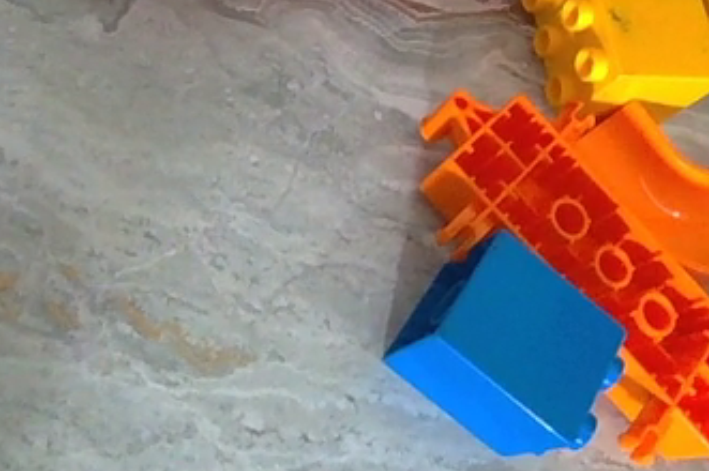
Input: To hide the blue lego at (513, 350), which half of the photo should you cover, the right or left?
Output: right
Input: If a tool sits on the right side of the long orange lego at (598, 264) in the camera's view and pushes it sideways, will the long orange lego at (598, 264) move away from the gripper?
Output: no
